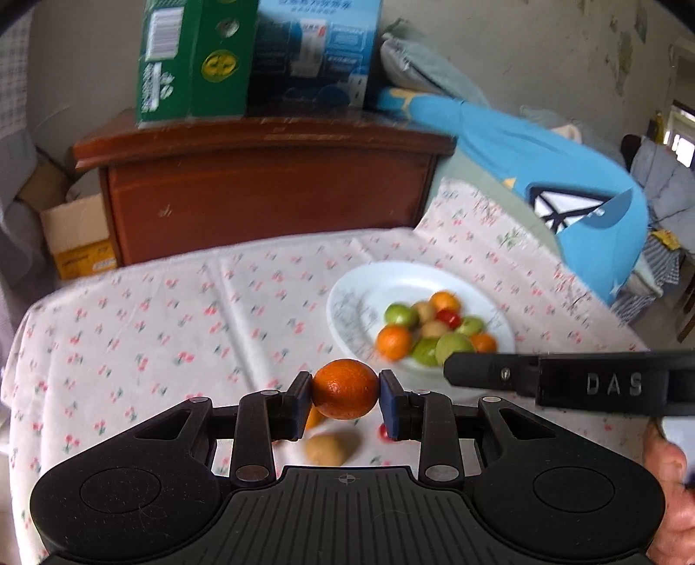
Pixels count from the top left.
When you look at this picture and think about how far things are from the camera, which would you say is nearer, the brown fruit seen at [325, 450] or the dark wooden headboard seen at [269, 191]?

brown fruit

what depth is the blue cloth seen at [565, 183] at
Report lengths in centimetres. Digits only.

30

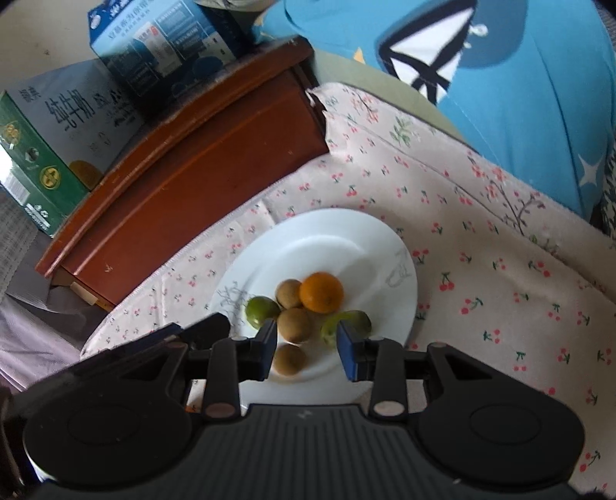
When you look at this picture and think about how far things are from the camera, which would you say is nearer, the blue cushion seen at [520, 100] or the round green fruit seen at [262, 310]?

blue cushion

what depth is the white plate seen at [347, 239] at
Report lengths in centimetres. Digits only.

27

